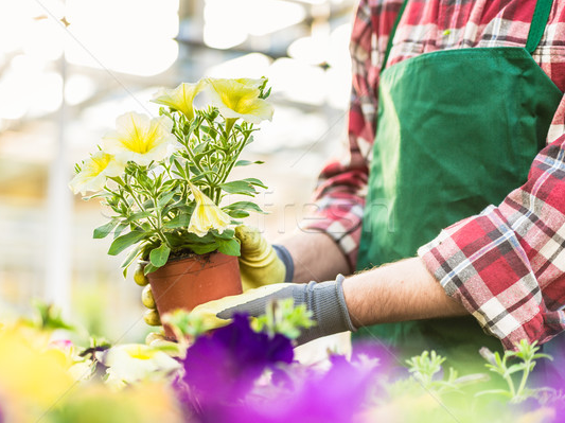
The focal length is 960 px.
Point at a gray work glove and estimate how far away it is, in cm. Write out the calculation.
Location: (300, 294)
Endpoints: (196, 306), (347, 309)
Apparent span = √((347 − 196)² + (309 − 306)²) = 151 px
True span ≈ 20.0 cm
Distance from the camera = focal length × true span ÷ apparent span = 960 × 20.0 ÷ 151 = 127.2 cm
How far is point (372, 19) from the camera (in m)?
1.699
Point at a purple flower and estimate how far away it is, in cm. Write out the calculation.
Location: (231, 362)
Endpoints: (186, 384), (283, 336)
Apparent span = √((283 − 186)² + (384 − 336)²) = 108 px
True span ≈ 8.0 cm
Distance from the camera = focal length × true span ÷ apparent span = 960 × 8.0 ÷ 108 = 71.1 cm
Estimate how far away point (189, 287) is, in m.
1.189
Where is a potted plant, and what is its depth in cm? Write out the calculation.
Location: (180, 187)
Endpoints: (168, 333), (204, 78)
Apparent span = √((204 − 168)² + (333 − 78)²) = 258 px
True span ≈ 30.5 cm
Distance from the camera = focal length × true span ÷ apparent span = 960 × 30.5 ÷ 258 = 113.5 cm
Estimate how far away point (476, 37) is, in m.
1.485
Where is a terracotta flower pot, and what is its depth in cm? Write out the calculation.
Location: (194, 282)
Endpoints: (154, 296), (237, 267)
Apparent span = √((237 − 154)² + (296 − 267)²) = 88 px
True span ≈ 11.1 cm
Distance from the camera = focal length × true span ÷ apparent span = 960 × 11.1 ÷ 88 = 121.1 cm
